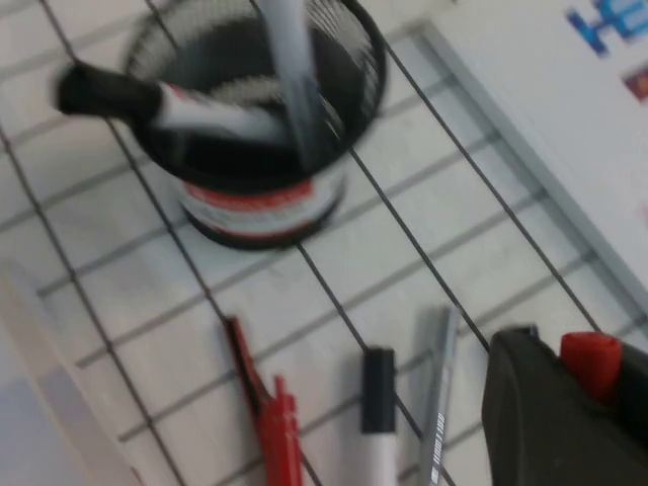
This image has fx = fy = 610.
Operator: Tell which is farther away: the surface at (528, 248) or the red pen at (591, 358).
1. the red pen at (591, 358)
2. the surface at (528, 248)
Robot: 2
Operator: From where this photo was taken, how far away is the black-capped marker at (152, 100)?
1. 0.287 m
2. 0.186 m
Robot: 2
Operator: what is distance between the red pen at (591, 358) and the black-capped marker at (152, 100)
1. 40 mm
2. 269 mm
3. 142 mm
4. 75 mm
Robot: 3
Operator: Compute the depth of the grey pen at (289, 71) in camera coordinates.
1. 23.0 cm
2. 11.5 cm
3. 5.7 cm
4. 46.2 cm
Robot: 1
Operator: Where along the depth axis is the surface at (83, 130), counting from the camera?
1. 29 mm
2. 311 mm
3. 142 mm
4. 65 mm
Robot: 2
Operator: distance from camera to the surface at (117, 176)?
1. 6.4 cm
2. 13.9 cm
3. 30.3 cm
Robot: 3
